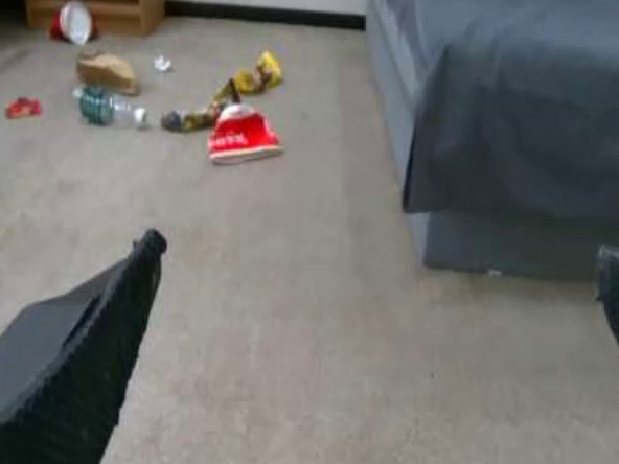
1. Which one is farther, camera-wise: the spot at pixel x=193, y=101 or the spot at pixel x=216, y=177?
spot at pixel x=193, y=101
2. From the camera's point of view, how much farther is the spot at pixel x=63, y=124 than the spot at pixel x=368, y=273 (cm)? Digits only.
40.0
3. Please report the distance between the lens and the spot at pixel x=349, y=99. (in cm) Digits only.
137.0
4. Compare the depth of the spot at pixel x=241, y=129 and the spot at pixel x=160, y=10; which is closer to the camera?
spot at pixel x=241, y=129
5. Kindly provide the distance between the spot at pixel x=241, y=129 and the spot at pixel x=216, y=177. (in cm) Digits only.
12.0
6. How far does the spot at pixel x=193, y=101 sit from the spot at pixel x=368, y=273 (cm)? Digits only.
72.4
